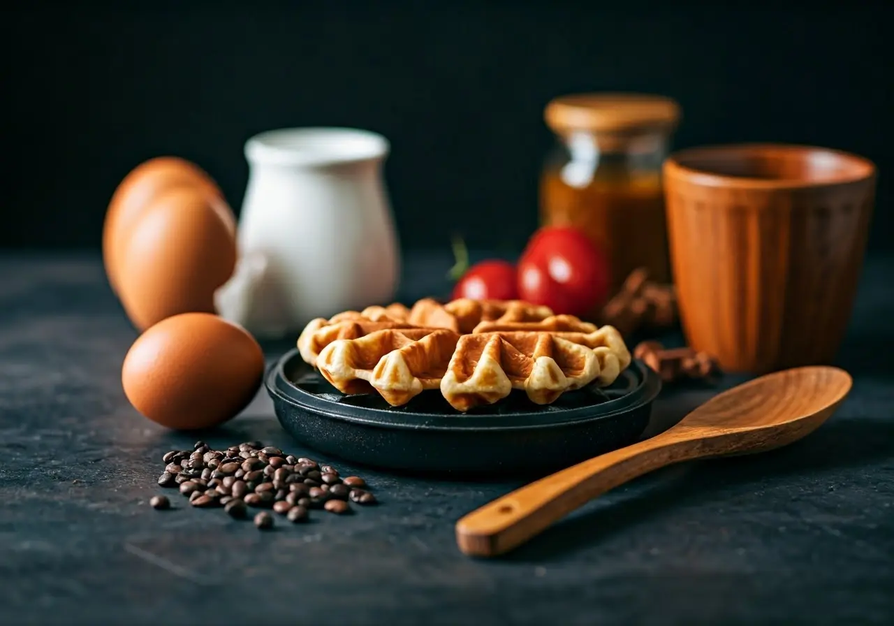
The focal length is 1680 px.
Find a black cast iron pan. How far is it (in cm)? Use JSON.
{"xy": [455, 430], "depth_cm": 63.1}
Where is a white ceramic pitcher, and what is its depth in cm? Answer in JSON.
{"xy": [311, 230], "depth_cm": 83.9}
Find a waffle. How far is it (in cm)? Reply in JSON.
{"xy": [462, 352], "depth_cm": 65.8}
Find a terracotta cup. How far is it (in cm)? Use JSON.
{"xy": [767, 249], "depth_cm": 76.4}
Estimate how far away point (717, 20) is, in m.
1.05
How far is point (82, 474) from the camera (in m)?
0.66
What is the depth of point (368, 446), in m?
0.65
